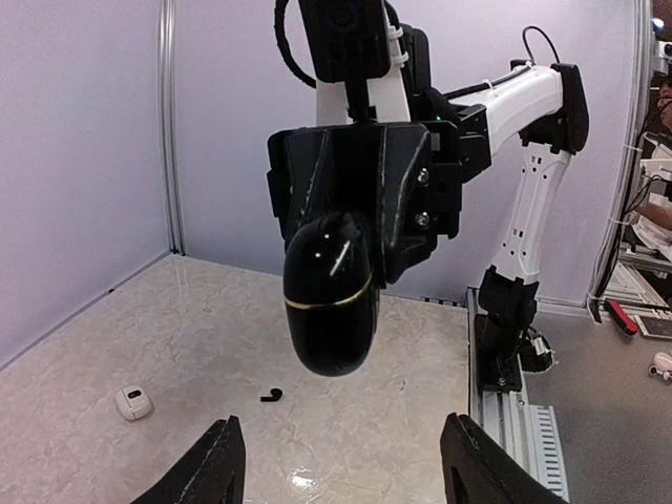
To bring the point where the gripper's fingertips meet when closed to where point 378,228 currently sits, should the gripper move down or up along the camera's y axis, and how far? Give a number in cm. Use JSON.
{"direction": "up", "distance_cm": 5.8}

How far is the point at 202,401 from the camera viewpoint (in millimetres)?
450

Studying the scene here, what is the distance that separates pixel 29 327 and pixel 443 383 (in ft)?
2.386

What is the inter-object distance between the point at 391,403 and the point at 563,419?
9.96 inches

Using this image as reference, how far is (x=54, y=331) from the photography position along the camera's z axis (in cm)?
55.2

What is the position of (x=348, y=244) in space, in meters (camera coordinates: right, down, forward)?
(0.003, -0.002, 0.094)

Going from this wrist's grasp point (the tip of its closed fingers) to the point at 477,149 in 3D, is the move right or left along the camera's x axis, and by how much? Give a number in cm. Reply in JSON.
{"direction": "right", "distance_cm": 11.3}

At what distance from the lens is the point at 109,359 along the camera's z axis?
19.58 inches

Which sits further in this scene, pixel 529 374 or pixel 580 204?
pixel 580 204

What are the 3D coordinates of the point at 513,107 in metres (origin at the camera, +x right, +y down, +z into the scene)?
(0.177, -0.145, 0.324)

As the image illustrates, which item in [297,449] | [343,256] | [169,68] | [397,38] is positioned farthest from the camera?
[169,68]

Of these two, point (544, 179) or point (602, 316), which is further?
point (602, 316)

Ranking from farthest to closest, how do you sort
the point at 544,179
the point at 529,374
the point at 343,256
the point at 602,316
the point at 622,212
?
1. the point at 602,316
2. the point at 622,212
3. the point at 529,374
4. the point at 544,179
5. the point at 343,256

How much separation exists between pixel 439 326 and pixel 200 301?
1.477 ft

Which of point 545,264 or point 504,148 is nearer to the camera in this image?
point 504,148

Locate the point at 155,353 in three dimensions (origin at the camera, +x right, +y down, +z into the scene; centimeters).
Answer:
(-28.8, 15.9, 52.7)

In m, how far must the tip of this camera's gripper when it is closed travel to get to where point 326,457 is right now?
0.345

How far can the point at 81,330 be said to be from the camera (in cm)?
55.3

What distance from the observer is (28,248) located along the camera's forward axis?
0.502 metres

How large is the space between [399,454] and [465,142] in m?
0.347

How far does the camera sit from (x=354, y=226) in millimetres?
100

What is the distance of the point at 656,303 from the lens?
27.39 inches

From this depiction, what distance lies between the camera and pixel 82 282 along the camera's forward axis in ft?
2.102

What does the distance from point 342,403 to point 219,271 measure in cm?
45.1

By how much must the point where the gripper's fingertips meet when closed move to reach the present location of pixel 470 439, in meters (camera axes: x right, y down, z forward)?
(0.030, -0.007, -0.018)

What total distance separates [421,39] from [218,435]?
27.0 cm

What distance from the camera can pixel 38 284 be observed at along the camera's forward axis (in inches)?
20.83
